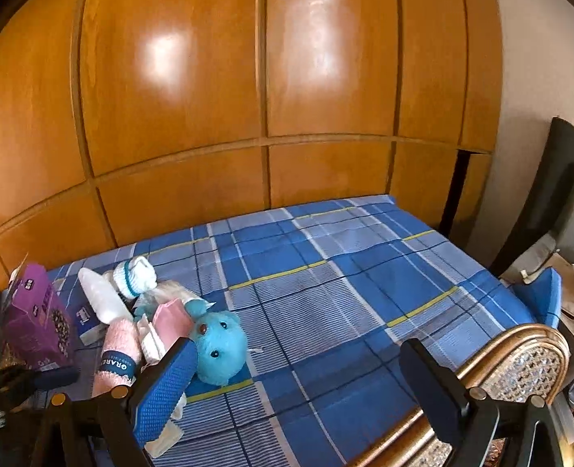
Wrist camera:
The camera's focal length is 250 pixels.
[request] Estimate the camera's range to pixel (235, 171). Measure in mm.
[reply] about 542 mm
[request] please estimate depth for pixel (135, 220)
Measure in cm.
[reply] about 48.9 cm
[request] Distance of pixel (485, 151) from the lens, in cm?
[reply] about 86.8 cm
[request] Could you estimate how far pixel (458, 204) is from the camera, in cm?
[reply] about 89.3 cm
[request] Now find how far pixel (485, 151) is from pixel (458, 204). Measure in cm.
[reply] about 34.0 cm
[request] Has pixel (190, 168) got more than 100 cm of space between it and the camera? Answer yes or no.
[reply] no
